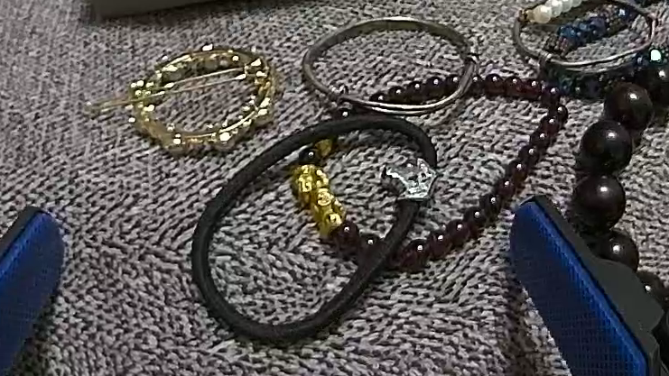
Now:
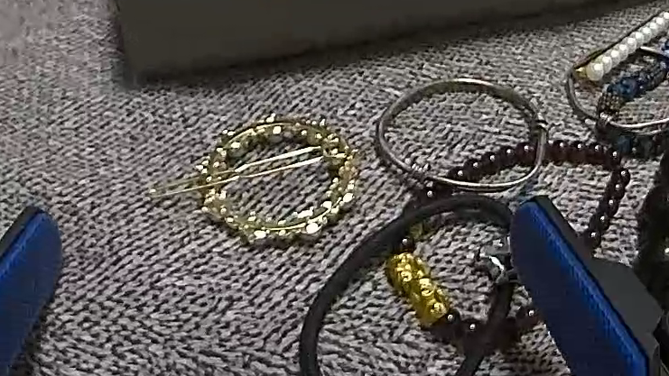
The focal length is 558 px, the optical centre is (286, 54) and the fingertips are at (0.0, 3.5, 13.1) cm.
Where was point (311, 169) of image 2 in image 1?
[238, 90]
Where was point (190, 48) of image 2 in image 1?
out of view
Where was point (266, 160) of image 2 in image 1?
[197, 82]
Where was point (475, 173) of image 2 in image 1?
[396, 99]
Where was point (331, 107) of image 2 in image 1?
[268, 40]
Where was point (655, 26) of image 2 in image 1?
out of view
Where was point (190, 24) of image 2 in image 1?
out of view
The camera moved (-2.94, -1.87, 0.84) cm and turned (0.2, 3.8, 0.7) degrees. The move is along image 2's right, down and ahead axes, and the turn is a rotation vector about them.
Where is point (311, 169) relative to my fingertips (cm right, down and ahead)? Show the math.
Match in image 1: (238, 90)
Lens distortion: small
With the camera's turn undone = (238, 90) rotated by (-0.2, -3.8, -0.7) degrees = (201, 93)
Parallax in x = 201 - 311 = -110 px
Pixels from centre = 201 - 286 = -85 px
Depth = (focal length * move right - pixels from centre * move ahead) / parallax = (558 * (-2.94) - (-85) * 0.84) / (-110) = (-1640.52 - (-71.4)) / (-110) = -1569.12 / (-110) = 14.3 cm
Right of the camera = (x - centre x) * depth / focal length = (311 - 286) * 14.3 / 558 = 0.6 cm
Down from the camera = (y - centre y) * depth / focal length = (169 - 54) * 14.3 / 558 = 2.9 cm
From the fingertips = (right, down, depth) - fingertips = (0.6, 2.9, 14.3) - (0.0, 3.5, 13.1) = (0.6, -0.6, 1.2) cm
Between the fingers? maybe
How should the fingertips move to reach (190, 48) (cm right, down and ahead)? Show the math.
Match in image 1: out of view, so can't triangulate
Depth by eye: about 16.5 cm
Right of the camera = (x - centre x) * depth / focal length = (190 - 286) * 16.5 / 558 = -2.8 cm
Down from the camera = (y - centre y) * depth / focal length = (48 - 54) * 16.5 / 558 = -0.2 cm
From the fingertips = (right, down, depth) - fingertips = (-2.8, -0.2, 16.5) - (0.0, 3.5, 13.1) = (-2.8, -3.7, 3.4) cm
Between the fingers? no
